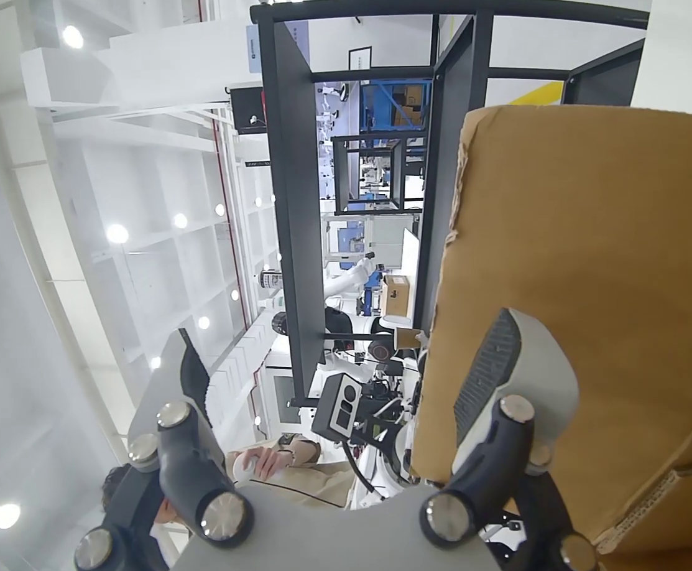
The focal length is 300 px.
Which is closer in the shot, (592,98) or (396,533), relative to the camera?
(396,533)

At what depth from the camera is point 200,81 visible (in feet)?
9.658

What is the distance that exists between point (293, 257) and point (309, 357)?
0.288m

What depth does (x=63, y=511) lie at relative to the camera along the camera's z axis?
3.019 metres

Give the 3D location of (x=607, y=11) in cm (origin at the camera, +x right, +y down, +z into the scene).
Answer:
(40.1, -42.2, 42.2)

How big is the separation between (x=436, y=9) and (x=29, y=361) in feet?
13.818

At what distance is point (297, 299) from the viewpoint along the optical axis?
2.096ft

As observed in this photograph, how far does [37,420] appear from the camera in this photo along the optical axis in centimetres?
286.0

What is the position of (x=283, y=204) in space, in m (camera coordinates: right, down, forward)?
(-0.121, -0.144, 0.566)

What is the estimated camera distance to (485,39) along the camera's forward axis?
0.438 m

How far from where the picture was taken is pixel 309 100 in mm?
697

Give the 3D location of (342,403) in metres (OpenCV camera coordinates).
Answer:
(-0.006, 0.125, 0.308)

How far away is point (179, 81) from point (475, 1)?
138.20 inches

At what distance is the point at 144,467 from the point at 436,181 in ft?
2.576

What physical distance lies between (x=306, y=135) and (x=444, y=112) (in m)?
0.308

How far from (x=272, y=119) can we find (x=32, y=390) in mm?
4035

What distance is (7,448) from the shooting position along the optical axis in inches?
100.44

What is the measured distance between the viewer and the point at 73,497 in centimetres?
316.7

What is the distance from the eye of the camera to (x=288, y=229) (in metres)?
0.583
